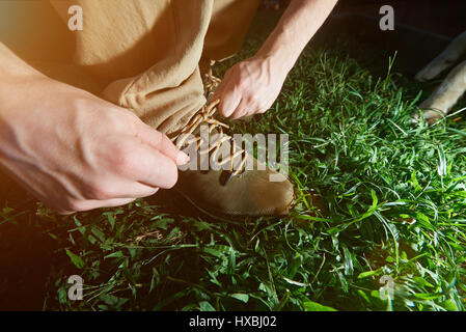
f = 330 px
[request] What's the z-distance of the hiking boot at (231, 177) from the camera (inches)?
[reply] 21.3
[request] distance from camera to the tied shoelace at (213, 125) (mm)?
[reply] 493
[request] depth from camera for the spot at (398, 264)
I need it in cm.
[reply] 45.8
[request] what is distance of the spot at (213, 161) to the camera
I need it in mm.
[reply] 532
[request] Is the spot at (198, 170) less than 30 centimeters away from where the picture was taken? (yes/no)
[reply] No
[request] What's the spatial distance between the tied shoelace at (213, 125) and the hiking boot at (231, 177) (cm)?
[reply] 9.8
